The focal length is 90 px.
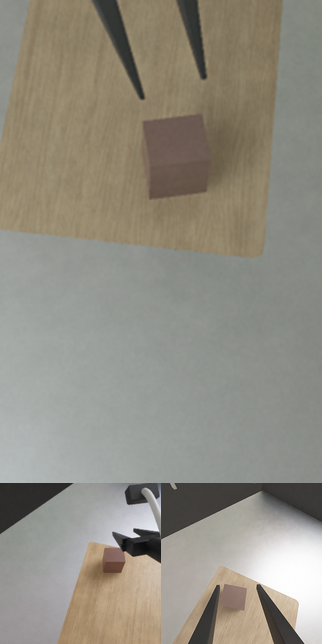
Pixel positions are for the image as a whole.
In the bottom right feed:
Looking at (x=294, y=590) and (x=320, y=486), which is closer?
(x=294, y=590)

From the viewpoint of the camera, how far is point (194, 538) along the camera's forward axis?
16.78 inches

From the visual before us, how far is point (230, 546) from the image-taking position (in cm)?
41.8

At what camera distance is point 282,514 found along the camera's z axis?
1.802 ft

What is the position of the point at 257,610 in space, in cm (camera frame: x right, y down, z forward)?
(5.2, 16.3, 30.4)

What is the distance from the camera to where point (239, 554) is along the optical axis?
401 millimetres

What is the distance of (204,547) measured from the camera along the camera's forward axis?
404 millimetres

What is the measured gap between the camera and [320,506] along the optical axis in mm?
500

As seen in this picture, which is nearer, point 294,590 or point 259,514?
point 294,590

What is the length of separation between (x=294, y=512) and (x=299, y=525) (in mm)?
113

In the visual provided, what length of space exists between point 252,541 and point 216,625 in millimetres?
378

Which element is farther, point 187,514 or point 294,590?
point 187,514

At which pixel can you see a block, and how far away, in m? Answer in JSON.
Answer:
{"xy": [234, 597], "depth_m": 0.241}

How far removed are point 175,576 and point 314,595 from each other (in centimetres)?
54.4

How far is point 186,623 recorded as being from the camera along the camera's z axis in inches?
10.47

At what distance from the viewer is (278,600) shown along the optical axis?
32.5 centimetres

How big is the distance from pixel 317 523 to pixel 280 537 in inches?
9.29

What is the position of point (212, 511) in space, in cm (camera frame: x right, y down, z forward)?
(-63.4, -110.5, 176.9)
